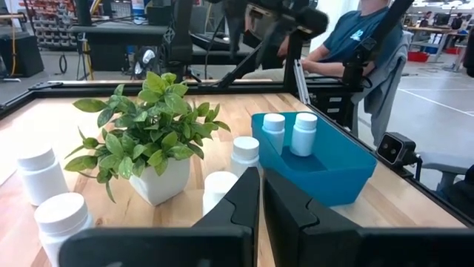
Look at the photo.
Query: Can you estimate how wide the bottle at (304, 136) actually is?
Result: 4.1cm
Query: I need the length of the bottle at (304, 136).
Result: 8.2cm
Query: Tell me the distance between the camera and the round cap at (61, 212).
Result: 19.4cm
